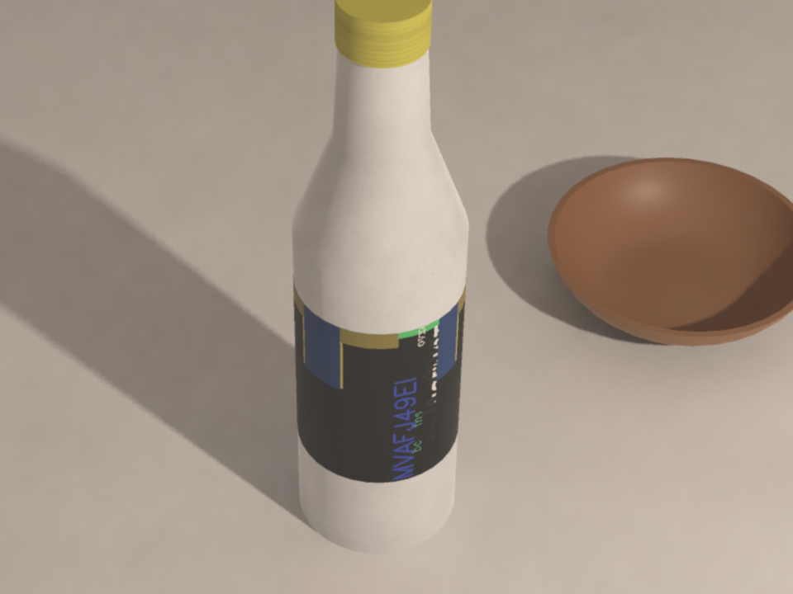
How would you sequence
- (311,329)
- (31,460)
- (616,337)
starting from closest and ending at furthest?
(311,329) < (31,460) < (616,337)

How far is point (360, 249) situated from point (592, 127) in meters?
0.316

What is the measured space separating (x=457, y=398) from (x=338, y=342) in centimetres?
6.4

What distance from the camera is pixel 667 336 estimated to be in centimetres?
78.0

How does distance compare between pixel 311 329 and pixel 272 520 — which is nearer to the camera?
pixel 311 329

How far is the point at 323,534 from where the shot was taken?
73.4cm

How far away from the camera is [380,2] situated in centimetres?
59.0

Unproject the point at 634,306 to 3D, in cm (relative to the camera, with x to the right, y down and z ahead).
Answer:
(10.1, 0.4, 82.5)

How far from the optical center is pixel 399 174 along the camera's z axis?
621 millimetres

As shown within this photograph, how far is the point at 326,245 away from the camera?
636 millimetres

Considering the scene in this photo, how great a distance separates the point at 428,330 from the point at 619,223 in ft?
0.731

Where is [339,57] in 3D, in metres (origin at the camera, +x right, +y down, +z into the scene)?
(-0.018, -0.075, 0.604)

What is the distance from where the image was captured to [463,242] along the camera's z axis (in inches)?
25.56

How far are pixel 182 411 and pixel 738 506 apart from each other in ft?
0.733

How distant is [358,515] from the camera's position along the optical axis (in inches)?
28.16

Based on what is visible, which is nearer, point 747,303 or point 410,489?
point 410,489

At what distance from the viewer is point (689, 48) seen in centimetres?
96.9
